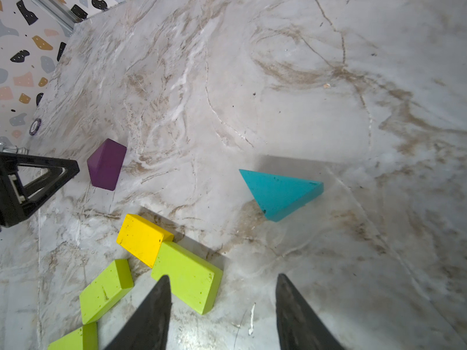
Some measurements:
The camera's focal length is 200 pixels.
**Is the teal triangle at pixel [281, 193] inside 0.045 m of the manipulator's finger tips? Return a boolean.**
false

**Is the purple block at pixel [106, 159] inside 0.4 m of the manipulator's finger tips? Return a boolean.**
true

**Is the lime green block at pixel [195, 276] inside 0.13 m of the manipulator's finger tips? Return a boolean.**
true

